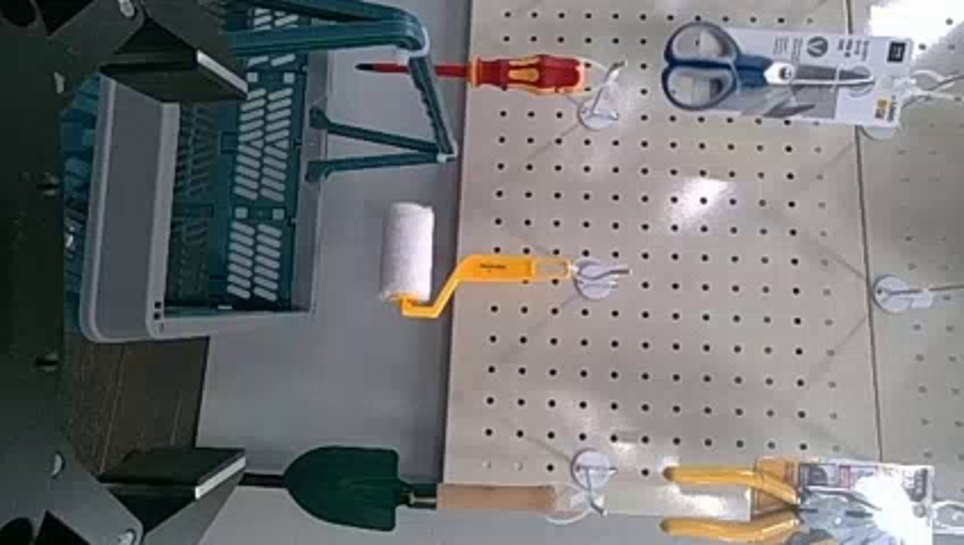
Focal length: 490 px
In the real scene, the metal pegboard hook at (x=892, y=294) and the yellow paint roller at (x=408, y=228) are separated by 45.8 cm, point to point.
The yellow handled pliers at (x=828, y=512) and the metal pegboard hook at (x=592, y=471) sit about 17.9 cm from each other.
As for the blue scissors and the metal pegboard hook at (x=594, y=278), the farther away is the metal pegboard hook.
